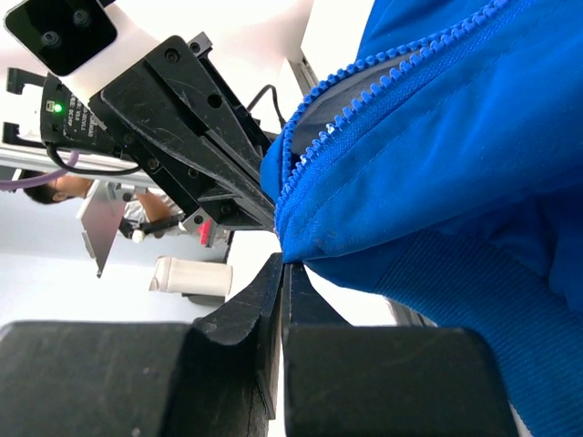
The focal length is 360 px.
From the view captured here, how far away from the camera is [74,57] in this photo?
18.3cm

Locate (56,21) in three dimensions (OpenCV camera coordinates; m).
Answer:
(-0.119, -0.095, 0.172)

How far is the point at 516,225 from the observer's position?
147 mm

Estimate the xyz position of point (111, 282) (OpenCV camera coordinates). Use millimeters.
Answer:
(-1220, 434, 2303)

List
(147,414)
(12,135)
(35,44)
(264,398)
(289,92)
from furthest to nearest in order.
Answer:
(289,92) > (12,135) > (35,44) > (264,398) > (147,414)

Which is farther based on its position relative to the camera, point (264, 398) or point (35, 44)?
point (35, 44)

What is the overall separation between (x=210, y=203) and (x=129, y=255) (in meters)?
2.462

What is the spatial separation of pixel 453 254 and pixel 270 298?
0.092m

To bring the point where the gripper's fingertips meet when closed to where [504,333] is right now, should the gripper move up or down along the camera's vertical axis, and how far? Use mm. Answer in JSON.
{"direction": "down", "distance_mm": 30}

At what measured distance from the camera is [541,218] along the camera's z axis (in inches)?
5.66

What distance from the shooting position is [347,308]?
30.9 centimetres

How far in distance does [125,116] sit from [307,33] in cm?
47.9

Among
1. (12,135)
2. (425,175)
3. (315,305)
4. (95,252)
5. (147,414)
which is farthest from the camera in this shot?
(95,252)

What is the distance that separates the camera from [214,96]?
19.0cm

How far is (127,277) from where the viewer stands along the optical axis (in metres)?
2.362

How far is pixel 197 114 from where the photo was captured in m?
0.185

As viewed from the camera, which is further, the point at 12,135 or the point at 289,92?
the point at 289,92

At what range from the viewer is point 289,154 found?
6.20 inches

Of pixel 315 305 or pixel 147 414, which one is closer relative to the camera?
pixel 147 414

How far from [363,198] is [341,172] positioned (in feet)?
0.039

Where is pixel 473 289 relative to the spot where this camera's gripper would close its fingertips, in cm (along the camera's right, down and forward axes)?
(8.0, 1.3, 0.2)

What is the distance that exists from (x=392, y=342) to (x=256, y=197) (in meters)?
0.143

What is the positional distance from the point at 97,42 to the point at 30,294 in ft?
8.093

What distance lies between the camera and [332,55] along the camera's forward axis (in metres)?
0.452

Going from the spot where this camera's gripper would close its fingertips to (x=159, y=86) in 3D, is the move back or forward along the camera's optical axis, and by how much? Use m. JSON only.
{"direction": "forward", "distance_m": 0.039}

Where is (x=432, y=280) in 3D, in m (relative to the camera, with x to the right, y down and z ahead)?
(0.057, 0.028, 0.154)

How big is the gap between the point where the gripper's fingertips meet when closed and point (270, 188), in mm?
34
